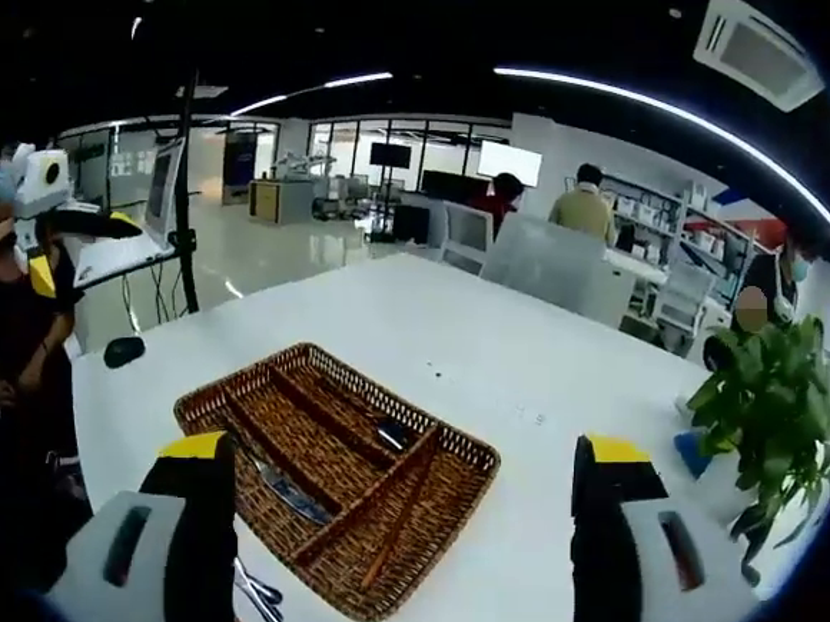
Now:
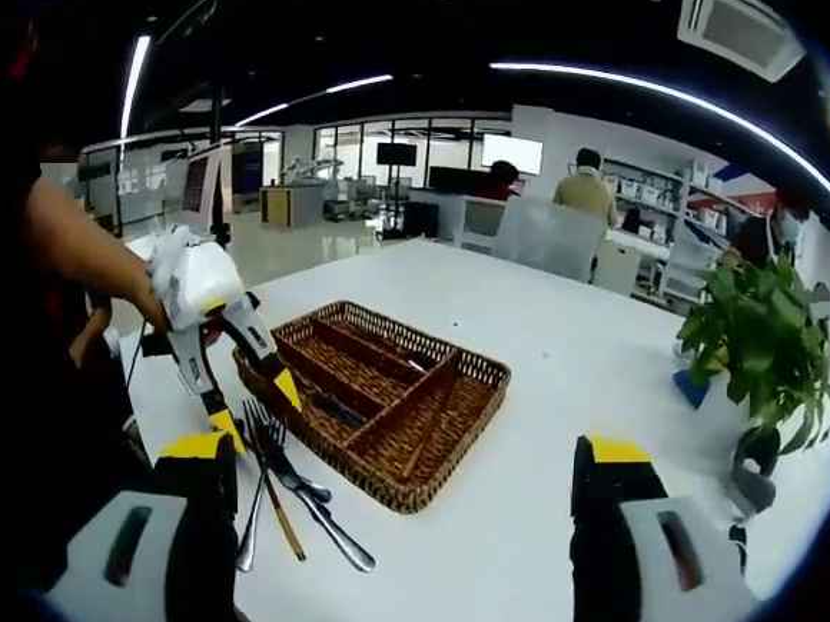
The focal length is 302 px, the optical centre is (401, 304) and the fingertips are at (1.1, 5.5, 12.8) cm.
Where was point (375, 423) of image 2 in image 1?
[332, 527]
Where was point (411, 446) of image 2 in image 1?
[375, 547]
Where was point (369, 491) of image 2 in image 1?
[325, 598]
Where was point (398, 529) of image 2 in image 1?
out of view
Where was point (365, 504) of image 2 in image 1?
[321, 609]
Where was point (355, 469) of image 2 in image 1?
[307, 580]
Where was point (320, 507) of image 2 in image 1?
[270, 608]
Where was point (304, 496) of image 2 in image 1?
[250, 593]
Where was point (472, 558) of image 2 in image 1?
out of view
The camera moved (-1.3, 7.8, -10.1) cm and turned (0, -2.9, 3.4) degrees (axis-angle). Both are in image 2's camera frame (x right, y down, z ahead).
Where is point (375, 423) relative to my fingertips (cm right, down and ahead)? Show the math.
Same point in image 1: (332, 527)
Lens distortion: too large to triangulate
Depth by eye ~ 32.1 cm
Right of the camera ~ -2.9 cm
Down from the camera ~ 13.5 cm
From the fingertips = (right, down, depth) - fingertips = (-2.9, 13.5, 32.1) - (1.1, 5.5, 12.8) = (-4.0, 8.0, 19.3) cm
Between the fingers? no
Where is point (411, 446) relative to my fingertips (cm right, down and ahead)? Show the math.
Same point in image 1: (375, 547)
Lens distortion: too large to triangulate
Depth by eye ~ 33.7 cm
Right of the camera ~ 1.2 cm
Down from the camera ~ 17.3 cm
From the fingertips = (right, down, depth) - fingertips = (1.2, 17.3, 33.7) - (1.1, 5.5, 12.8) = (0.1, 11.8, 20.9) cm
Between the fingers? no
